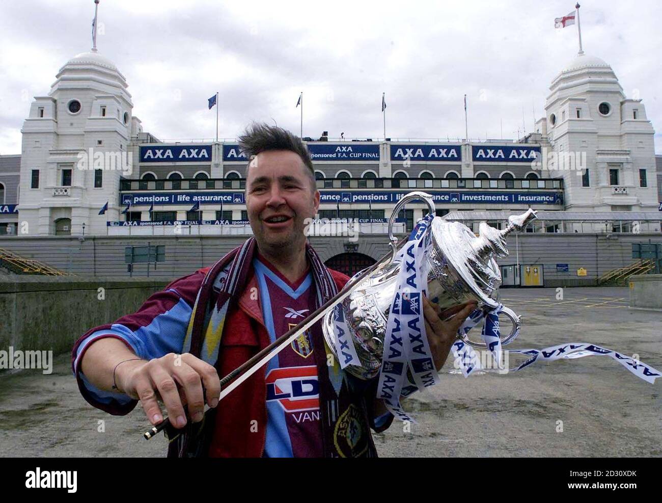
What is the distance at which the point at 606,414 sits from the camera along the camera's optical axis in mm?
4473

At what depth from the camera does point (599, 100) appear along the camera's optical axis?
1956 inches

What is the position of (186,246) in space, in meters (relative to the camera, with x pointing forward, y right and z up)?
(39.31, -12.85, 0.45)

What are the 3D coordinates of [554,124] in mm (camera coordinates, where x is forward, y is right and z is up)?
(52000, 26263, 14879)

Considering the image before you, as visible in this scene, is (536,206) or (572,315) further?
(536,206)

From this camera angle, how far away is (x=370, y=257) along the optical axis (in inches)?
1519

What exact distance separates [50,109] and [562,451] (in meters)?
56.1

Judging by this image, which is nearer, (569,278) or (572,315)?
(572,315)

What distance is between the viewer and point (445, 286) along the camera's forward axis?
1.55m

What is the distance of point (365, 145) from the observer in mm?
51250

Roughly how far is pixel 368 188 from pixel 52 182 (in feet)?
108

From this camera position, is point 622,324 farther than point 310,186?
Yes

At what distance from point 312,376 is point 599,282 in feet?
144

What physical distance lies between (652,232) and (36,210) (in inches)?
2393

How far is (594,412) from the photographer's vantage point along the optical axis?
14.9ft

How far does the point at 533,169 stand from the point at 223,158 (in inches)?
1413

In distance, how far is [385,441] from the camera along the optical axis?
3854 millimetres

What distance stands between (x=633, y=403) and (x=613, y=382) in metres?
1.00

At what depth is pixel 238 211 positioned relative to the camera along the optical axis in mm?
47312

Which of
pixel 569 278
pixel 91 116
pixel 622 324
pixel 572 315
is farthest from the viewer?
pixel 91 116

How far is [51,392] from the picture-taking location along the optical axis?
544 cm

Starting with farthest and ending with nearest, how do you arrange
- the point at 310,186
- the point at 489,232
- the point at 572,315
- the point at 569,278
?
the point at 569,278 > the point at 572,315 > the point at 310,186 > the point at 489,232

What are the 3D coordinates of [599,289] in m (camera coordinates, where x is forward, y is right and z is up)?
(33.53, 20.33, -2.89)
